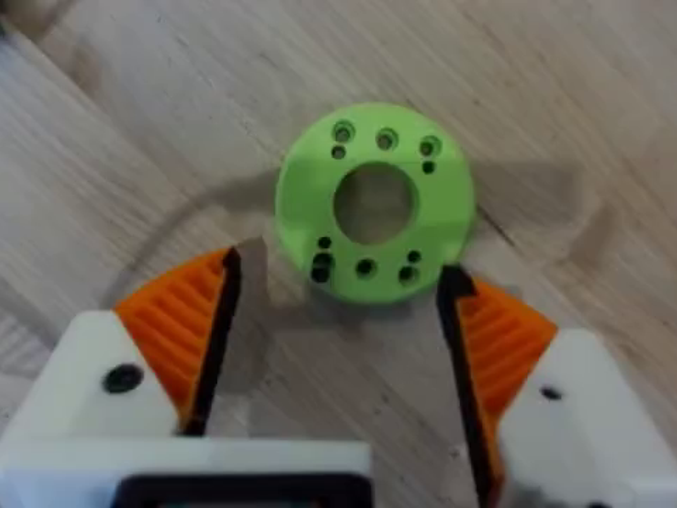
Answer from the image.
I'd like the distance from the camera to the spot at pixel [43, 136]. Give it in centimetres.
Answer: ~23.2 centimetres
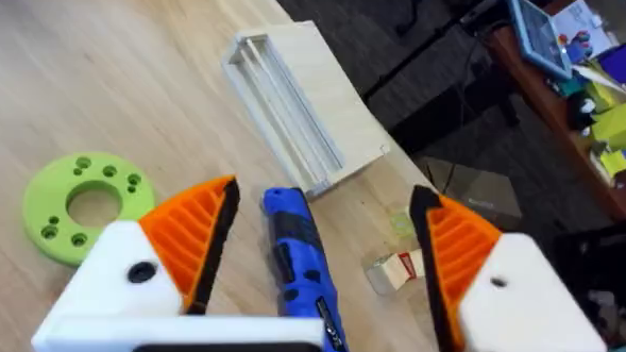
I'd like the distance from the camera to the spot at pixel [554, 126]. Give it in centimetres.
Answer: ~113.4 centimetres
